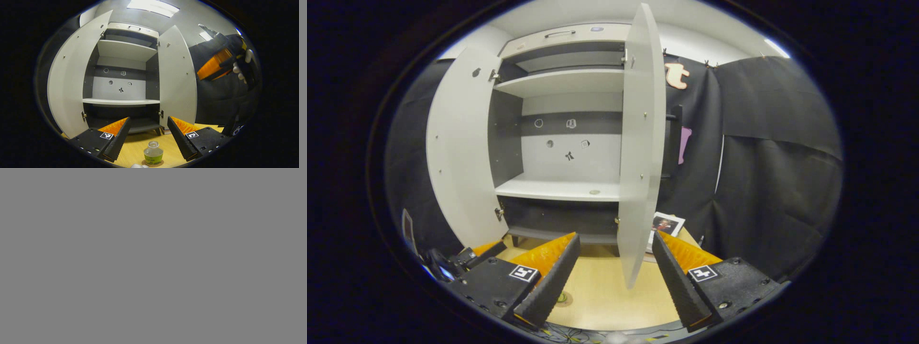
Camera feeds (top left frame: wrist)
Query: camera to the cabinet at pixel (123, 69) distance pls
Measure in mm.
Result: about 634 millimetres
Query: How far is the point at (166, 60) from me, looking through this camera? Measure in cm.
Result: about 43.1 centimetres
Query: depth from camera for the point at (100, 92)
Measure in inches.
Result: about 20.1 inches
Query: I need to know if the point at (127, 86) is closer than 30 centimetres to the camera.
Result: no
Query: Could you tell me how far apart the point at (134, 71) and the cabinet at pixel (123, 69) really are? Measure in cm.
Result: about 10.0 centimetres
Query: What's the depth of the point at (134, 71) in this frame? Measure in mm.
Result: about 683 millimetres
